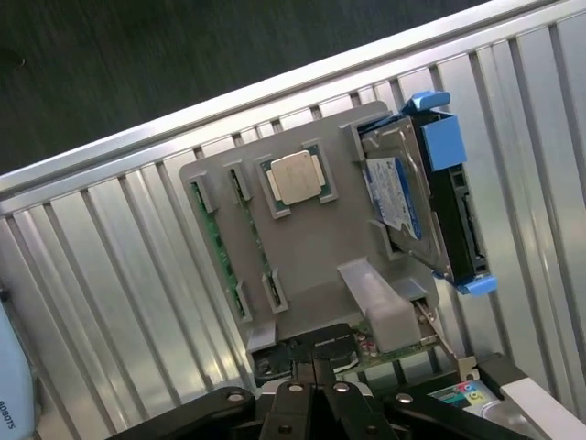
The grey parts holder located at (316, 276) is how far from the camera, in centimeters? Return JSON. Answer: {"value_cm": 36.2}
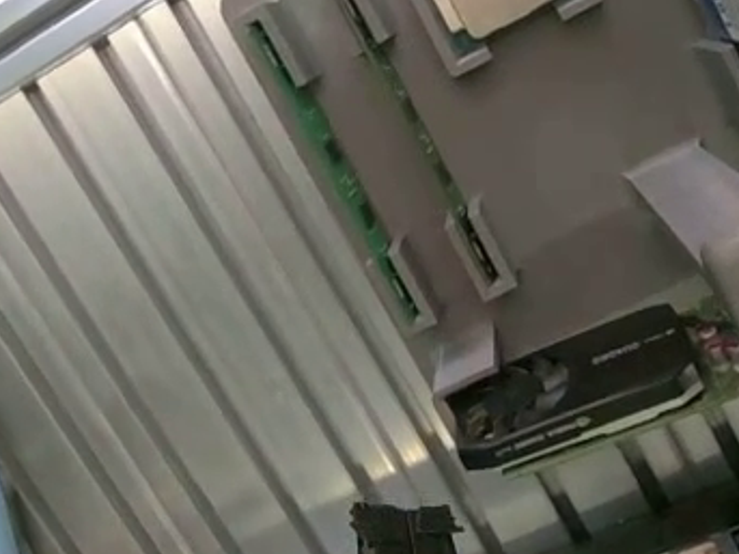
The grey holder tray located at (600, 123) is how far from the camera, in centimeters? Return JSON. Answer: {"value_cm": 33.7}
